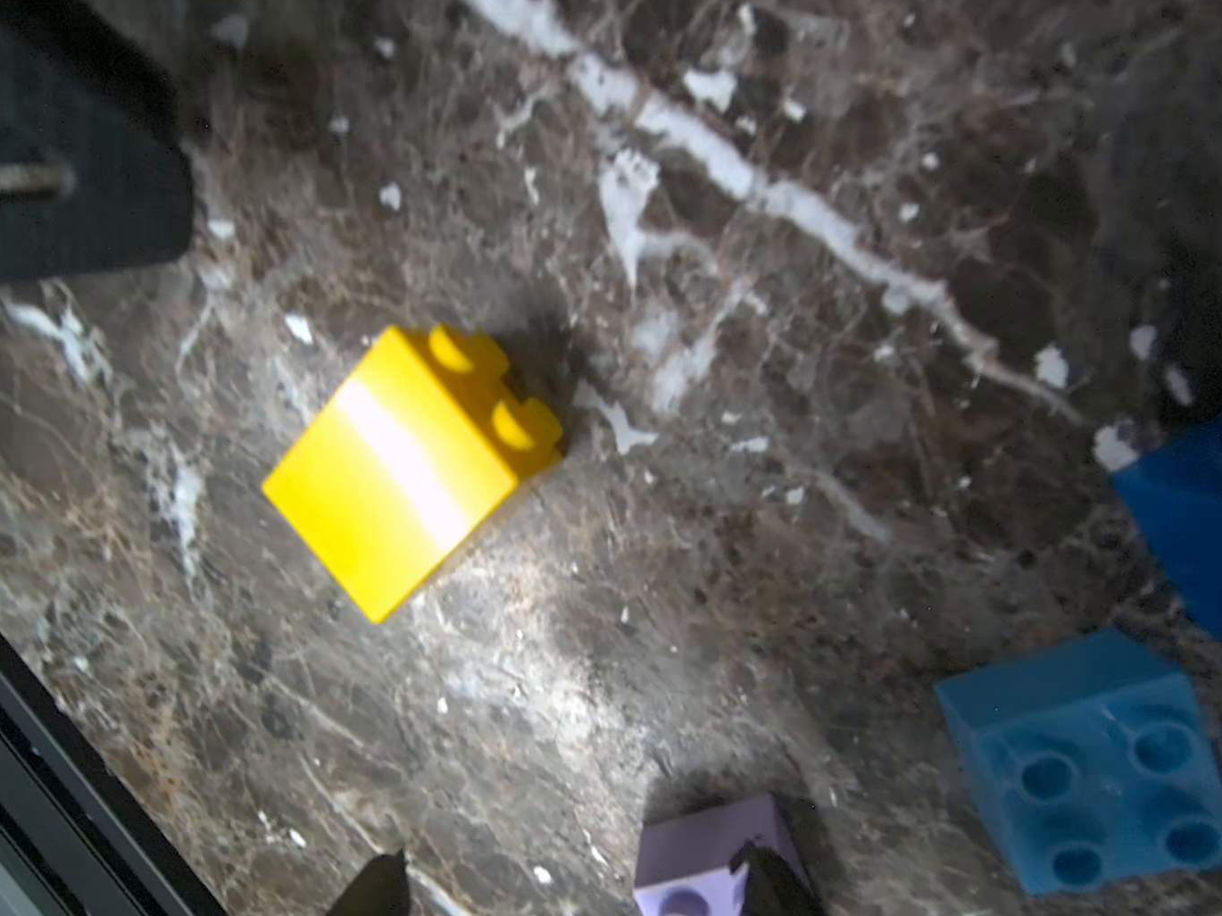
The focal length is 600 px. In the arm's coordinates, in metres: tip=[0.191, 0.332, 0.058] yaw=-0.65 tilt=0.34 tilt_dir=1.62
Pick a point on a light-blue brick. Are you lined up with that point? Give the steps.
Light-blue brick: pixel (1086, 753)
Where the gripper would land: (613, 732)
Error right in the picture: about 0.081 m
Error up in the picture: about 0.018 m (measured in the arm's xy plane; from this camera angle, the point appears below the landing spot)
Picture right, in the arm's axes = (cos(yaw), sin(yaw)) = (cos(-0.65), sin(-0.65)) = (0.796, -0.605)
Picture up, in the arm's axes = (-sin(yaw), cos(yaw)) = (0.605, 0.796)
Move = error right * picture right + error up * picture up = 0.081 * (0.796, -0.605) + 0.018 * (0.605, 0.796) = (0.075, -0.035) m
Target = tip + move = (0.191, 0.332) + (0.075, -0.035) = (0.266, 0.297) m
Length of the move = sqrt(0.075^2 + (-0.035)^2) = 0.083 m
Lined up (within 0.02 m)? 0.083 >= 0.02, so no
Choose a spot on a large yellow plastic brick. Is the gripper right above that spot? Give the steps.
Large yellow plastic brick: pixel (420, 445)
Where the gripper would land: (613, 732)
Error right in the picture: about -0.028 m
Error up in the picture: about 0.063 m
Picture right, in the arm's axes = (cos(yaw), sin(yaw)) = (cos(-0.65), sin(-0.65)) = (0.796, -0.605)
Picture up, in the arm's axes = (-sin(yaw), cos(yaw)) = (0.605, 0.796)
Move = error right * picture right + error up * picture up = -0.028 * (0.796, -0.605) + 0.063 * (0.605, 0.796) = (0.016, 0.067) m
Target = tip + move = (0.191, 0.332) + (0.016, 0.067) = (0.207, 0.399) m
Length of the move = sqrt(0.016^2 + 0.067^2) = 0.069 m
Lined up (within 0.02 m)? 0.069 >= 0.02, so no
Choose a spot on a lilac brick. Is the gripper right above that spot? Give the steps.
Lilac brick: pixel (688, 895)
Where the gripper would land: (613, 732)
Error right in the picture: about 0.019 m
Error up in the picture: about -0.022 m
Picture right, in the arm's axes = (cos(yaw), sin(yaw)) = (cos(-0.65), sin(-0.65)) = (0.796, -0.605)
Picture up, in the arm's axes = (-sin(yaw), cos(yaw)) = (0.605, 0.796)
Move = error right * picture right + error up * picture up = 0.019 * (0.796, -0.605) + (-0.022) * (0.605, 0.796) = (0.002, -0.029) m
Target = tip + move = (0.191, 0.332) + (0.002, -0.029) = (0.193, 0.303) m
Length of the move = sqrt(0.002^2 + (-0.029)^2) = 0.029 m
Lined up (within 0.02 m)? 0.029 >= 0.02, so no
